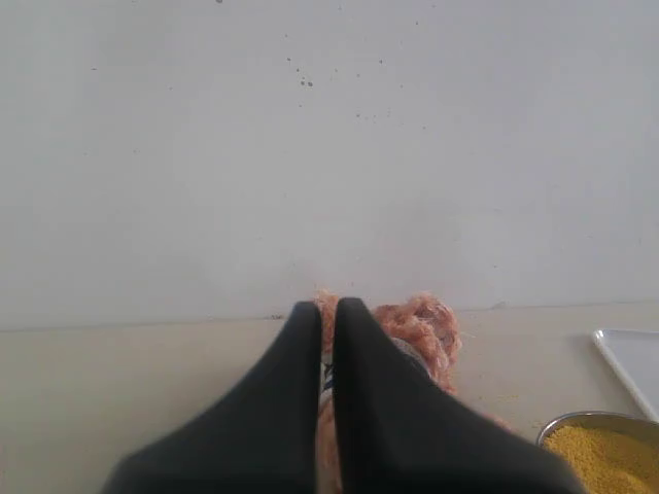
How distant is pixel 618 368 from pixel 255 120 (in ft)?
1.686

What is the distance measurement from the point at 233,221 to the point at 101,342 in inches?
8.67

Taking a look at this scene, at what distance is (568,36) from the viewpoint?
0.632 m

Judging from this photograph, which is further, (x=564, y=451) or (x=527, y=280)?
(x=527, y=280)

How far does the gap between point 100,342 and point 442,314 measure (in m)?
0.424

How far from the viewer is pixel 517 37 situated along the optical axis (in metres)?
0.624

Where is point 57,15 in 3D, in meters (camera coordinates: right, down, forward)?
(-0.290, -0.224, 0.549)

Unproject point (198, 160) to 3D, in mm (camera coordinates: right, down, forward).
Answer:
(-159, -79, 625)

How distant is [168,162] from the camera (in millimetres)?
621

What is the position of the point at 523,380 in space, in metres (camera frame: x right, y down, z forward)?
(0.218, 0.174, 0.568)

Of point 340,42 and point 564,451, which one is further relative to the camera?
point 340,42

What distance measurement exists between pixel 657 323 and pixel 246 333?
1.857ft

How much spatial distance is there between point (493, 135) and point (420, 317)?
0.304 m

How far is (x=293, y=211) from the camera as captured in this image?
2.181ft

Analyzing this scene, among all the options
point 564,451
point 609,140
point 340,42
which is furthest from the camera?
point 609,140

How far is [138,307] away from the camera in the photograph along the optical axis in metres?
0.680

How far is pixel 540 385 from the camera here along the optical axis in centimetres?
55.9

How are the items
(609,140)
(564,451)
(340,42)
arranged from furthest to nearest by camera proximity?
(609,140)
(340,42)
(564,451)

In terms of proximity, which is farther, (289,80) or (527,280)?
(527,280)

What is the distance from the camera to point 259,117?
61.9cm

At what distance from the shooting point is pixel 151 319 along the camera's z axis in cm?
68.9

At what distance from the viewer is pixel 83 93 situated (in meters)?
0.581

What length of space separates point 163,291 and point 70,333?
0.407 ft
